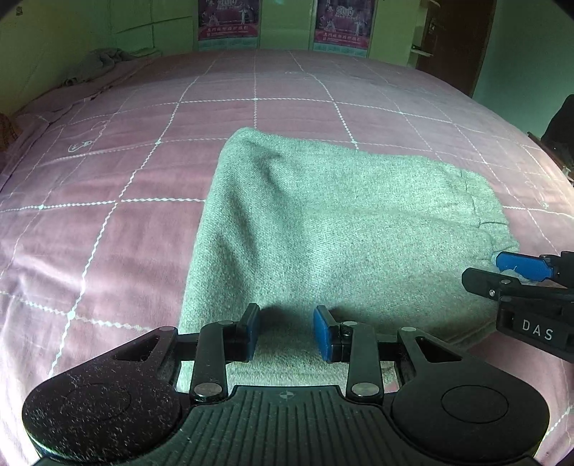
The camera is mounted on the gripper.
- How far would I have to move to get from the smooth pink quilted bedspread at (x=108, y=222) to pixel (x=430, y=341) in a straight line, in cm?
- 29.7 cm
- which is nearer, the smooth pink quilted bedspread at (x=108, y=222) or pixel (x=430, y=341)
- pixel (x=430, y=341)
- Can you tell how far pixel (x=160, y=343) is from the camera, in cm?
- 8.1 cm
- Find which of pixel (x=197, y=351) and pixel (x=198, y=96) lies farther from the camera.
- pixel (x=198, y=96)
